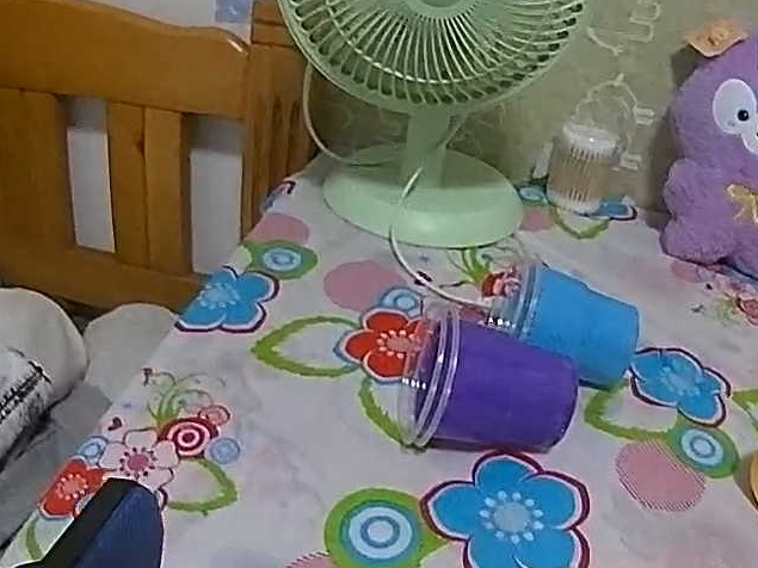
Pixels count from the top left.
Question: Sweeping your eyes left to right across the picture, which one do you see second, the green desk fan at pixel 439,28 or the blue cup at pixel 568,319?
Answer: the blue cup

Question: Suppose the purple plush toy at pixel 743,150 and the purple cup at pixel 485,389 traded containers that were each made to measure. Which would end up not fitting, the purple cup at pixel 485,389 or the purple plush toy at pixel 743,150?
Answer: the purple plush toy

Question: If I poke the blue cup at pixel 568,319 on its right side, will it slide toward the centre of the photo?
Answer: yes

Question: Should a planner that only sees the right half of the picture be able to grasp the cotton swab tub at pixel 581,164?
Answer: yes

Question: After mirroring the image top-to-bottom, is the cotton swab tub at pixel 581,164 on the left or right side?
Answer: right

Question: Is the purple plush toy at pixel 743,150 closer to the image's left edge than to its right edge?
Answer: no

